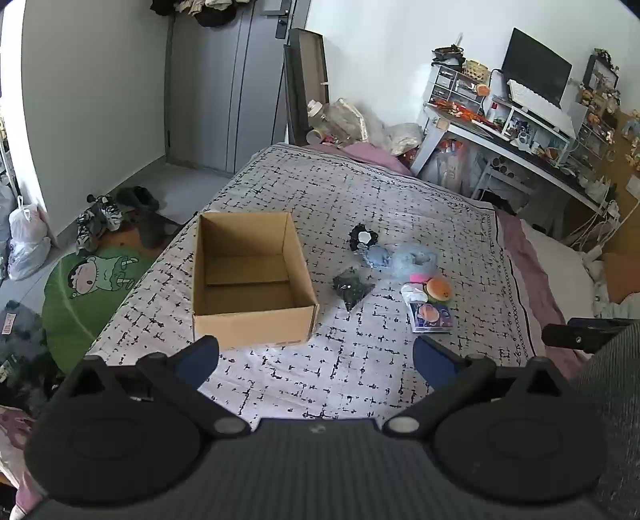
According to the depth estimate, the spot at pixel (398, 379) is 40.2 centimeters from the camera.
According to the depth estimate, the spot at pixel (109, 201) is 112.0 centimeters from the camera.
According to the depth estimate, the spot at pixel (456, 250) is 66.2 centimeters from the camera.
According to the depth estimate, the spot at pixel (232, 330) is 35.6 centimeters from the camera.
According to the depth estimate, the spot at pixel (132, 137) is 128.4 centimeters from the camera.
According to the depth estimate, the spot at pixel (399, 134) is 107.1 centimeters from the camera.
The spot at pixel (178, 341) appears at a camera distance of 39.2 centimeters.
